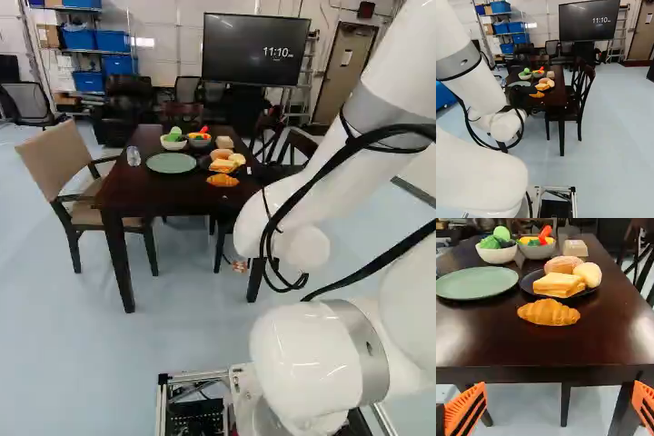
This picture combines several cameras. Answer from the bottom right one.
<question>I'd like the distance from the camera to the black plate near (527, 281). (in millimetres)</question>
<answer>~580 mm.</answer>
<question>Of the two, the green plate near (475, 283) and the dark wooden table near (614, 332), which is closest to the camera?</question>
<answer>The dark wooden table.</answer>
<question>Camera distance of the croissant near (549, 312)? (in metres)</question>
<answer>~0.398 m.</answer>
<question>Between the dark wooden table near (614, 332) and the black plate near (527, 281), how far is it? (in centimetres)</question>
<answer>~33.4 cm.</answer>
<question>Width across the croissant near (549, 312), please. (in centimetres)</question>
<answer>~5.9 cm.</answer>
